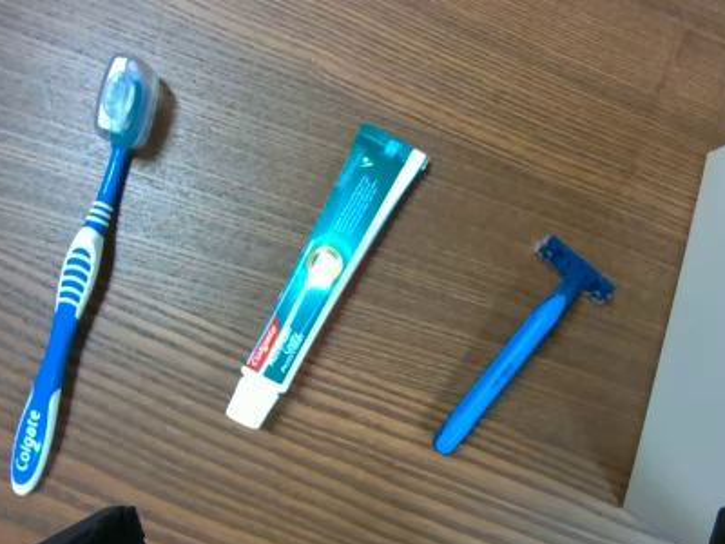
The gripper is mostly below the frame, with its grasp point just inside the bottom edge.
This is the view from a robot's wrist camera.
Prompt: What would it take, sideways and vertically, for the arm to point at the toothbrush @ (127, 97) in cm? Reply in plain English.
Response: Needs 12.1 centimetres left and 5.2 centimetres up to point at the toothbrush @ (127, 97).

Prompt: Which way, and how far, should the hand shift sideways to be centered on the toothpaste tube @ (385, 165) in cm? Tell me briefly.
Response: From here, 1.9 centimetres left.

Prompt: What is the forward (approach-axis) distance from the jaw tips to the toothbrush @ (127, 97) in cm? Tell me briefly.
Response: Still 18.1 centimetres.

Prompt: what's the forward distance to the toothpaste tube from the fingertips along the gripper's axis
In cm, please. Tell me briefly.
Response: It's 19.7 centimetres.

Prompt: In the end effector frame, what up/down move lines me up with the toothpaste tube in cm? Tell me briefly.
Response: A correction of 2.2 centimetres up.

